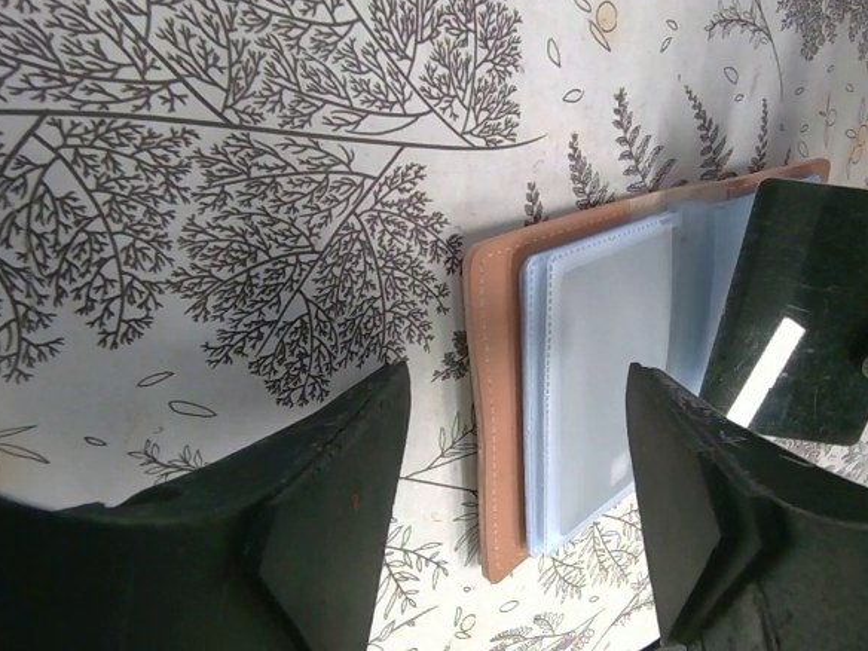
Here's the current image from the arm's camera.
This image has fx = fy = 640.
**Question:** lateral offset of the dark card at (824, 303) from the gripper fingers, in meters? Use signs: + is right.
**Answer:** 0.09

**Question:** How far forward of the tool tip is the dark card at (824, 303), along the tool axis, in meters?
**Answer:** 0.03

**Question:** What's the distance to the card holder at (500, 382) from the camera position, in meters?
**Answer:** 0.16

